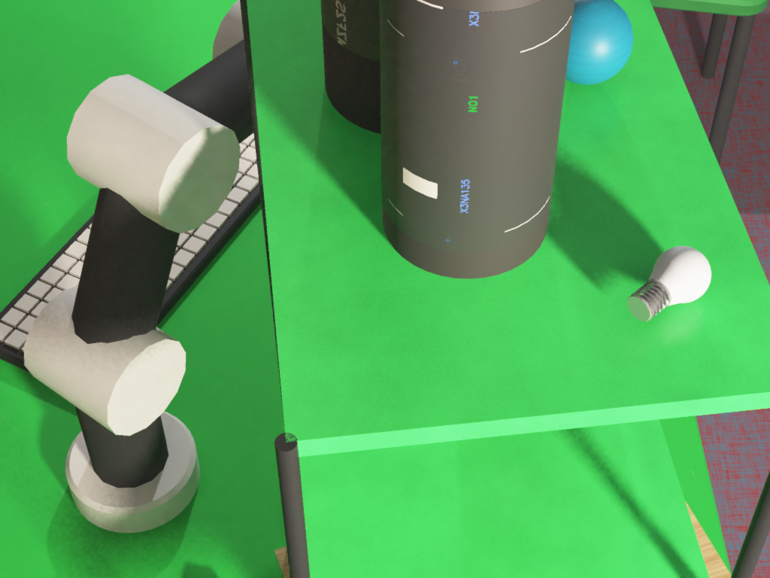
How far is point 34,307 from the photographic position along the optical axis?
1.231m

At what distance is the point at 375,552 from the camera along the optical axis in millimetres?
654

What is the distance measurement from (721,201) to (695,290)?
6.7 centimetres

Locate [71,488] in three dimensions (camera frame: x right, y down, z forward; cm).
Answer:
(-25.1, 15.9, 107.9)

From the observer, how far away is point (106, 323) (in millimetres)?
955

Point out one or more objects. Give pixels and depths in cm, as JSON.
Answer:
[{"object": "bulb", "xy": [671, 282], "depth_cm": 50.6}]

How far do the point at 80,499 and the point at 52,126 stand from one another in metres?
0.496

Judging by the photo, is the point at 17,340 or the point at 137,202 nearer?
the point at 137,202

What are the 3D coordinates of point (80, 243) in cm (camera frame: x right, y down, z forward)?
(-29.0, -4.3, 128.0)

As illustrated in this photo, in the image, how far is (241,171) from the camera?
134.5cm

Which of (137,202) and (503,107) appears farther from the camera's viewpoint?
(137,202)

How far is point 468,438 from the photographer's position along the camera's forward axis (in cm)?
49.2

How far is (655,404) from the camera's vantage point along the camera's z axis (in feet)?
1.608

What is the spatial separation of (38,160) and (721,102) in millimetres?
1273

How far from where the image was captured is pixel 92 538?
1084 mm

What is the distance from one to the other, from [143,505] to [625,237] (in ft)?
2.046

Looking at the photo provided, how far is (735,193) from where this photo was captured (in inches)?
97.00

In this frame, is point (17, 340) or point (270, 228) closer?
point (270, 228)
